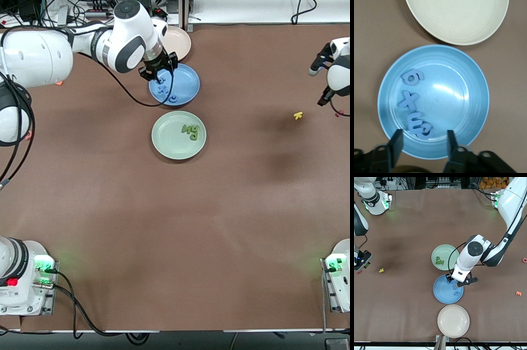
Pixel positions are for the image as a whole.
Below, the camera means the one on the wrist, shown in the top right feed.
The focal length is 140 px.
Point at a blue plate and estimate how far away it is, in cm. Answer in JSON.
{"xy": [471, 104], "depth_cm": 27.4}
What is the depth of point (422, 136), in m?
0.252
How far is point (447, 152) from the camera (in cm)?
14.2
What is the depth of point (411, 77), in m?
0.246
